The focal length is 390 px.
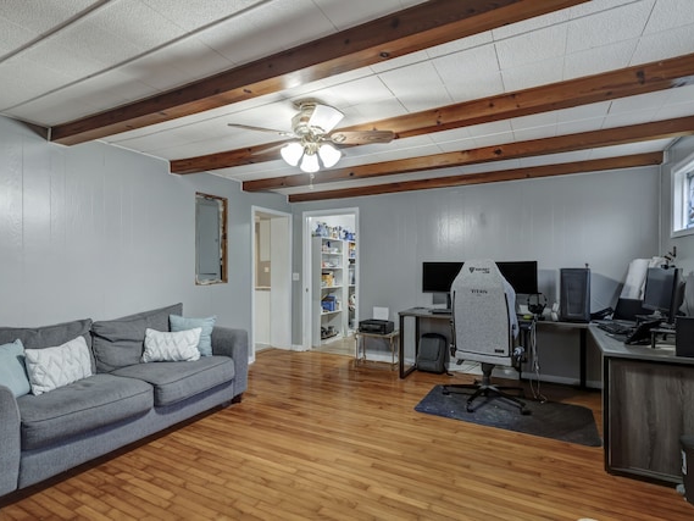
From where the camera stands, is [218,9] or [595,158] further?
[595,158]

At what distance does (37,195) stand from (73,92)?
40.3 inches

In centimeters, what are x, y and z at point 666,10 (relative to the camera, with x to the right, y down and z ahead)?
(134, -105, 167)

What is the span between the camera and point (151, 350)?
328cm

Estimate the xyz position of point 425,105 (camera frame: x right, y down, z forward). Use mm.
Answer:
(528, -1051, 2657)

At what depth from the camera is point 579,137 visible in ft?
10.7

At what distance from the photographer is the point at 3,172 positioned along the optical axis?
2.77 meters

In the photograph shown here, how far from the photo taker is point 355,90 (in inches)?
95.3

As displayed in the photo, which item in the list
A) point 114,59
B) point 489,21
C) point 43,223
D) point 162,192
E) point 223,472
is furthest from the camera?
point 162,192

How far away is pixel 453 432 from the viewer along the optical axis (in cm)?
303

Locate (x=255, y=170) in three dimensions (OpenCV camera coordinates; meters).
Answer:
(-1.06, -1.04, 4.46)

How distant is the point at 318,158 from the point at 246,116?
0.59m

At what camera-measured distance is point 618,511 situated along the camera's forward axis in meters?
2.06

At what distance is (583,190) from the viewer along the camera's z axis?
424cm

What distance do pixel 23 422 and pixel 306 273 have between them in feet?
13.1

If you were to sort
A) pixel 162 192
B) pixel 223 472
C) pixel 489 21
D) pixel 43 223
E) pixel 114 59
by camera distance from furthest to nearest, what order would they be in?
pixel 162 192 → pixel 43 223 → pixel 223 472 → pixel 114 59 → pixel 489 21

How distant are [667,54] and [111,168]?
13.4 ft

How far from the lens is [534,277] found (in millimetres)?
4239

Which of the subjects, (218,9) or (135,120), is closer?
(218,9)

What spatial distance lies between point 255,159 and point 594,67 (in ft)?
8.53

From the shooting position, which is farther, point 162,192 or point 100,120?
point 162,192

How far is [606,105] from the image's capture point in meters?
2.70

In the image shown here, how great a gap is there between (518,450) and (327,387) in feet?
6.49
